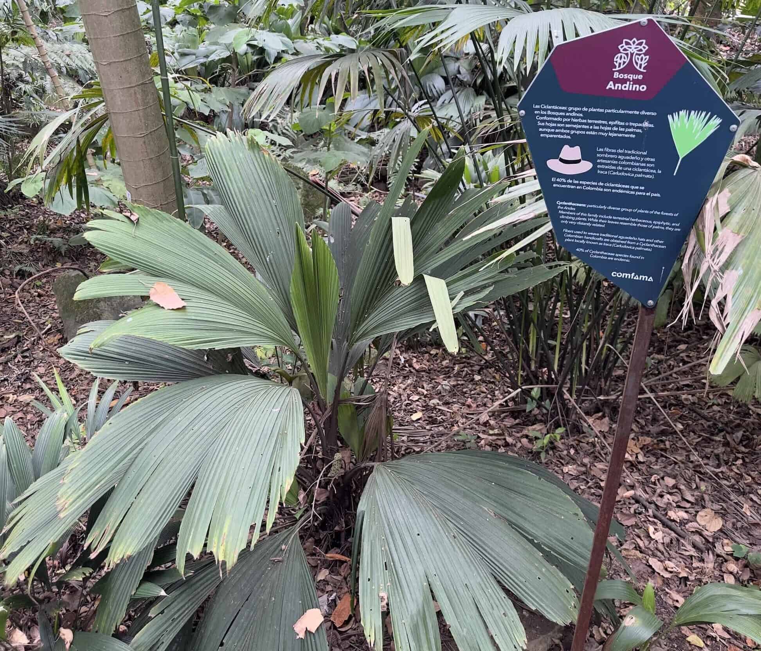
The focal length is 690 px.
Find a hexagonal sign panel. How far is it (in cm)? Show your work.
Location: (625, 150)
Edges: (616, 29), (637, 299)
Span in the image = √((637 - 616)² + (299 - 29)²) = 271 px
Actual span ≈ 45.8 cm
Depth = focal length × actual span / span in the image = 690 × 45.8 / 271 = 116.6 cm
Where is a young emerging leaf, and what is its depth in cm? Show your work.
Location: (315, 301)
Edges: (313, 232), (322, 394)
Span in the image = √((322 - 313)² + (394 - 232)²) = 162 px
Actual span ≈ 36.3 cm
Depth = focal length × actual span / span in the image = 690 × 36.3 / 162 = 154.6 cm
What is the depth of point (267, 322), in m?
1.62
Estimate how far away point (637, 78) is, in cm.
111.1
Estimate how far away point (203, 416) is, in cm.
146.7
